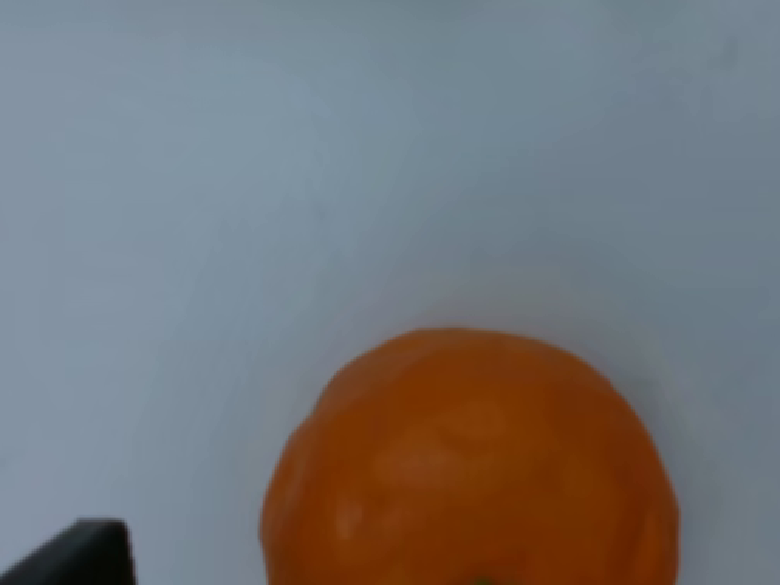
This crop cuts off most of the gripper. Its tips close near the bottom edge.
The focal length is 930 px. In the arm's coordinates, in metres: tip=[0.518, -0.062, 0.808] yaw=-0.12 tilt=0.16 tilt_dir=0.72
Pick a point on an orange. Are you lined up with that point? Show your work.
Orange: pixel (469, 500)
Where the gripper would land: (478, 505)
Error right in the image ≈ -0.001 m
Error up in the image ≈ 0.000 m
Image right, in the arm's axes = (cos(yaw), sin(yaw)) = (cos(-0.12), sin(-0.12)) = (0.993, -0.120)
Image up, in the arm's axes = (-sin(yaw), cos(yaw)) = (0.120, 0.993)
Move = error right × image right + error up × image up = -0.001 × (0.993, -0.120) + 0.000 × (0.120, 0.993) = (-0.001, 0.000) m
New position = tip + move = (0.518, -0.062) + (-0.001, 0.000) = (0.517, -0.062) m
Distance to move = √((-0.001)² + 0.000²) = 0.001 m
Lined up (within 0.02 m)? 0.001 < 0.02, so yes
